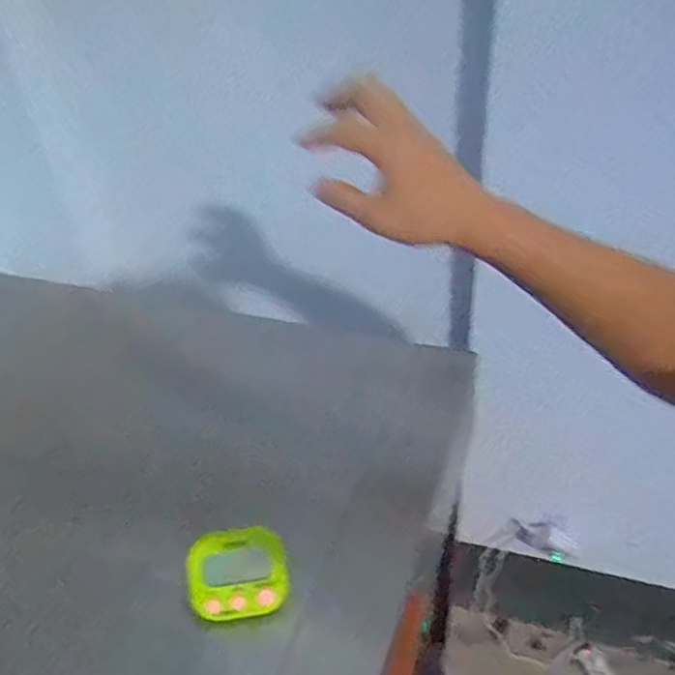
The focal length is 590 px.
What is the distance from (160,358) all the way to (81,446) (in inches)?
7.48

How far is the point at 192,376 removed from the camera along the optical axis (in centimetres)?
102.6

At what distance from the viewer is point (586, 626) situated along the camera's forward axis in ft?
4.862

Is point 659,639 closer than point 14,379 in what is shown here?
No

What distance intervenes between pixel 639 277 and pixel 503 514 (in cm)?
100.6

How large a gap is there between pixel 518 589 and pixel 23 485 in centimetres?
120.8

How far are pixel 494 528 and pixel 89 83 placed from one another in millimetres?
1214

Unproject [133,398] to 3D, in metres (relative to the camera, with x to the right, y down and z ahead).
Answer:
(-0.343, 0.104, 0.997)

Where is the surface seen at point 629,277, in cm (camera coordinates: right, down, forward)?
(22.2, -4.6, 45.1)

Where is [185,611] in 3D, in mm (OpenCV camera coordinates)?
(-111, 200, 430)

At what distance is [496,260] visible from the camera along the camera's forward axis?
46.8 cm

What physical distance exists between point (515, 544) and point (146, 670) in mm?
1183

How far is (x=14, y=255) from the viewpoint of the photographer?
0.914 metres

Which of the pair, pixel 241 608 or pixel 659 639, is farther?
pixel 659 639

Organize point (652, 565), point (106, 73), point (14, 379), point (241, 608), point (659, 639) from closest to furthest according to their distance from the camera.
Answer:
1. point (241, 608)
2. point (106, 73)
3. point (14, 379)
4. point (652, 565)
5. point (659, 639)

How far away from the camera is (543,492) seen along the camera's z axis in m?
1.256

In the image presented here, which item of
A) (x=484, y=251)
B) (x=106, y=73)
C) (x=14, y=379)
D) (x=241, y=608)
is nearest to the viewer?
(x=241, y=608)

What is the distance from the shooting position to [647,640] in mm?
1450

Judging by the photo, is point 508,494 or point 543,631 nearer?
point 508,494

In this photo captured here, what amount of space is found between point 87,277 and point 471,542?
1.074 meters

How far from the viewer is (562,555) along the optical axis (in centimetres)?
135.9

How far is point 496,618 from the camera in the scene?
1.528 metres

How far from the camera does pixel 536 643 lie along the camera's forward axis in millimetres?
1501
